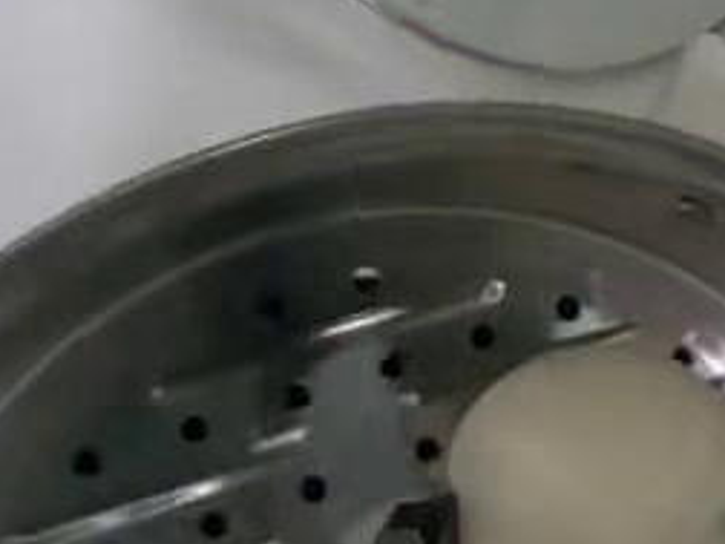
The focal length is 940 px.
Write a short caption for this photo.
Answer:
A smooth, pale, rounded item sits in a round metal steamer tray with holes in its base.
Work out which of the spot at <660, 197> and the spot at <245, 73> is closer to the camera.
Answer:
Depth-wise, of the spot at <660, 197> and the spot at <245, 73>, the nearer is the spot at <660, 197>.
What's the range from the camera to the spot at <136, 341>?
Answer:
In camera coordinates, the spot at <136, 341> has a depth of 234 millimetres.
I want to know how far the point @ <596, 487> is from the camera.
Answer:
The range from the camera to the point @ <596, 487> is 218 millimetres.
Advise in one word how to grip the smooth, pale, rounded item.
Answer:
Gently
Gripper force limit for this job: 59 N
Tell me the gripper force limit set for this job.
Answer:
The gripper force limit is 59 N.
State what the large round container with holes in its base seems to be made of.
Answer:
It seems to be made of shiny metal, probably stainless steel.
